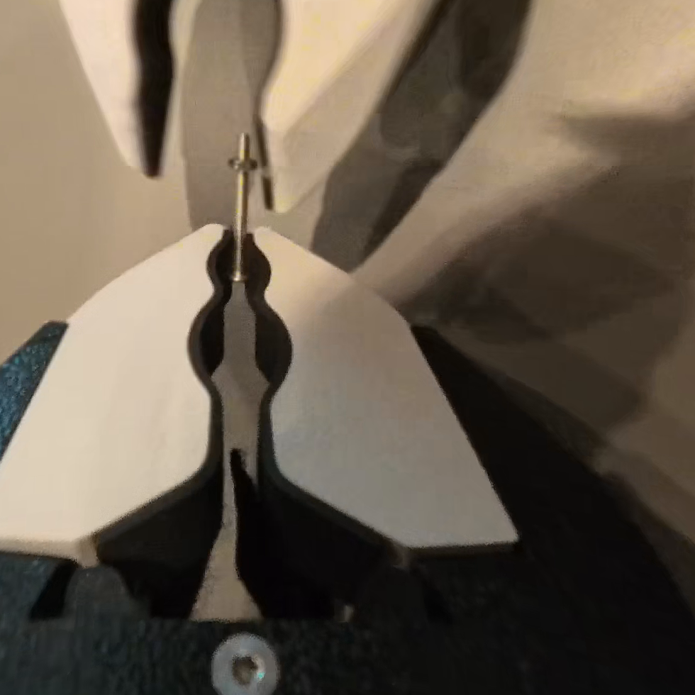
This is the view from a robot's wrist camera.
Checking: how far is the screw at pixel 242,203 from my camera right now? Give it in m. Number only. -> 0.13
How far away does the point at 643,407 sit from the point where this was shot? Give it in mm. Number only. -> 134
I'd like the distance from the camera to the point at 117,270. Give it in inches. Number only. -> 7
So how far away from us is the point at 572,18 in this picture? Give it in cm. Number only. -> 14
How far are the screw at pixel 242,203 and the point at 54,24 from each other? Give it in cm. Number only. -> 15
